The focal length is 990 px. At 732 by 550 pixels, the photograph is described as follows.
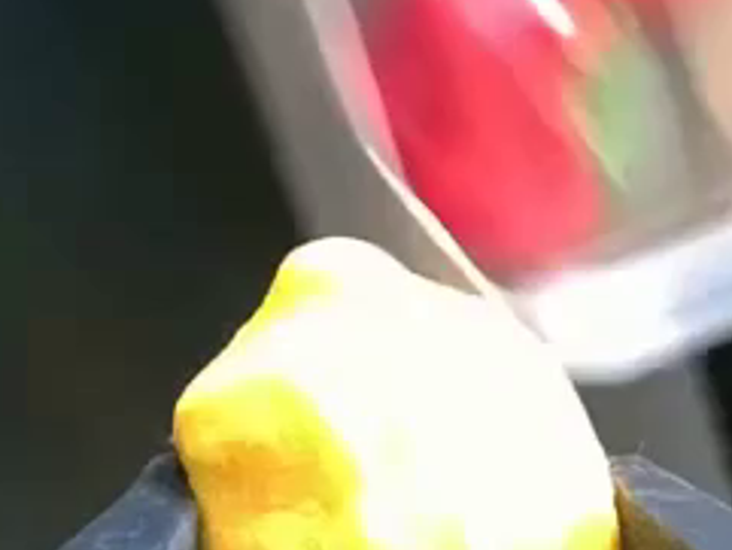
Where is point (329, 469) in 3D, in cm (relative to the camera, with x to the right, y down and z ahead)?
(-0.3, 1.8, 8.9)

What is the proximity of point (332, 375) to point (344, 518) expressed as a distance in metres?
0.014

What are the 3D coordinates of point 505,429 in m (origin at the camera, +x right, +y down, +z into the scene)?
(0.014, 0.015, 0.096)

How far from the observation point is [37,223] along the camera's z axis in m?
0.225

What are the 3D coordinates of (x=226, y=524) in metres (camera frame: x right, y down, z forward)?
(-0.013, 0.023, 0.091)

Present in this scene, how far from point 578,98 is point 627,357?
2.15 inches

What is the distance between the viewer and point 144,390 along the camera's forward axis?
23.3cm

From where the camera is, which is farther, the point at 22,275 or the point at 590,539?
the point at 22,275

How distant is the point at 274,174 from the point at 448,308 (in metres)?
0.150

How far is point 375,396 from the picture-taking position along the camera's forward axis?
0.305ft

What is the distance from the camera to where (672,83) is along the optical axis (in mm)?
291

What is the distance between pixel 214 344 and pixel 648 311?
0.102m

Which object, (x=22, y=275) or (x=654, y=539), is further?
(x=22, y=275)

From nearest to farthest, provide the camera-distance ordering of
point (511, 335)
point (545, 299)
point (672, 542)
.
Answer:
point (672, 542), point (511, 335), point (545, 299)

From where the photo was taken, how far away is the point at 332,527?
88 millimetres

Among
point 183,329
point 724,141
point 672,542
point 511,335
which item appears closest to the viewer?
point 672,542

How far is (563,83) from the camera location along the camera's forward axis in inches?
8.21

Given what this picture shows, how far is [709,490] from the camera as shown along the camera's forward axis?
30.7 centimetres

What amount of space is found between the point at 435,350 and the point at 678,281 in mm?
137

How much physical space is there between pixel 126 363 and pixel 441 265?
8.3 cm

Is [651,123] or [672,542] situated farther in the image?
[651,123]

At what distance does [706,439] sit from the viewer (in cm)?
30.7

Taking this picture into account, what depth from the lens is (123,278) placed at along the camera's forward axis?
0.763 ft
